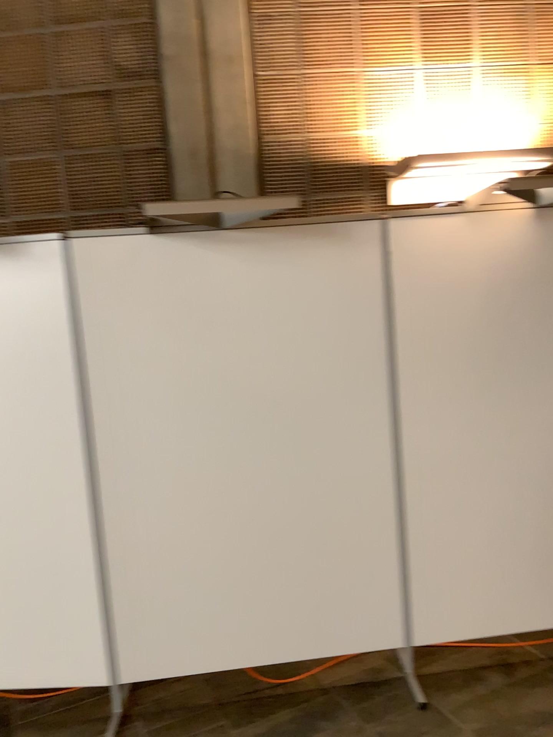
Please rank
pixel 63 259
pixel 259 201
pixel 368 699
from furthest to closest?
pixel 368 699
pixel 63 259
pixel 259 201

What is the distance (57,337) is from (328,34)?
5.51ft

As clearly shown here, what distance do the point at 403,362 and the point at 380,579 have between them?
3.01ft

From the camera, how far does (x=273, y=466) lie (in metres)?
2.49

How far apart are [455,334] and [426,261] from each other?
0.32m

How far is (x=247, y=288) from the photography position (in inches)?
94.6

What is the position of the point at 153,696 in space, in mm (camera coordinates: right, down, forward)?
(-521, 1429, 2598)

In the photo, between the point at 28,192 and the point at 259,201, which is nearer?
the point at 259,201

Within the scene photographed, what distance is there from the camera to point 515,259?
2.50 metres

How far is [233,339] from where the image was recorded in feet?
7.94

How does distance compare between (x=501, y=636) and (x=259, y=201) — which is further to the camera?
(x=501, y=636)

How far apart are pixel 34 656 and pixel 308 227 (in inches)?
82.1

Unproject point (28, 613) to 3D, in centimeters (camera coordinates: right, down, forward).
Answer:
(-101, 104, 252)

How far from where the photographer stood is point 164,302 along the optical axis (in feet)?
7.81

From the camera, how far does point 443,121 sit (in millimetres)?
2666

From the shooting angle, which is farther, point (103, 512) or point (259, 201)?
point (103, 512)

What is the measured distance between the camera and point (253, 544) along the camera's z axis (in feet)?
8.23

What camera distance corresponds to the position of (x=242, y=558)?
8.23 feet

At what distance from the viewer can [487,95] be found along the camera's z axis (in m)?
2.66

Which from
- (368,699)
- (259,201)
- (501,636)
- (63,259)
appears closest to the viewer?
(259,201)

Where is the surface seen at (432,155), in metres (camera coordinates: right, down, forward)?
(0.62, -0.81, 2.41)

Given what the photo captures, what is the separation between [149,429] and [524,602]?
176cm

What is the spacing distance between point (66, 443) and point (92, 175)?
1143 mm
